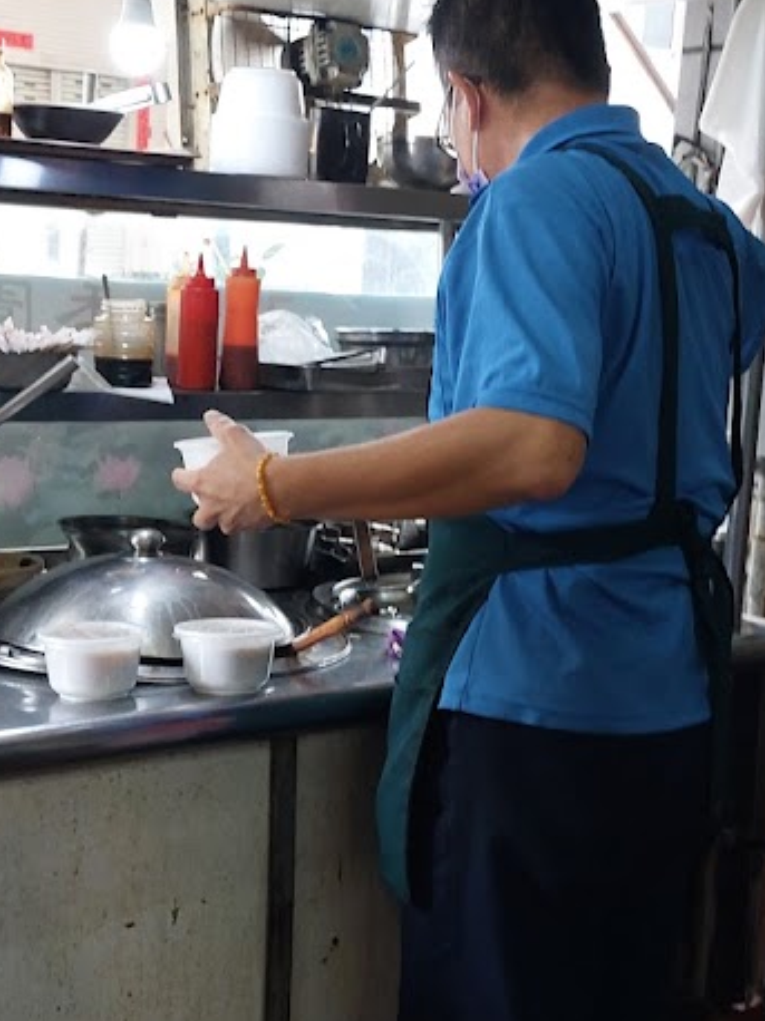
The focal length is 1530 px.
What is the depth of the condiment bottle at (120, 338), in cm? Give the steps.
Opposite edges: (123, 300), (124, 389)
True size ≈ 15.7 cm
Apparent size = sqrt((124 - 123)^2 + (389 - 300)^2) = 89 px
Distance = focal length * true size / apparent size = 1530 * 15.7 / 89 = 269.9 cm
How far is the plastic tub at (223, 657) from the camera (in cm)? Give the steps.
Opposite edges: (174, 635), (284, 635)
True size ≈ 16.6 cm
Apparent size = 284 - 174 = 110 px
Distance = focal length * true size / apparent size = 1530 * 16.6 / 110 = 230.9 cm
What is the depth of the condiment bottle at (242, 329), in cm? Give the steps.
Opposite edges: (246, 249), (242, 392)
True size ≈ 25.8 cm
Apparent size = sqrt((246 - 242)^2 + (392 - 249)^2) = 143 px
Distance = focal length * true size / apparent size = 1530 * 25.8 / 143 = 276.0 cm
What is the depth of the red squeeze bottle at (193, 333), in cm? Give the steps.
Opposite edges: (199, 256), (194, 393)
True size ≈ 24.7 cm
Apparent size = sqrt((199 - 194)^2 + (393 - 256)^2) = 137 px
Distance = focal length * true size / apparent size = 1530 * 24.7 / 137 = 275.8 cm
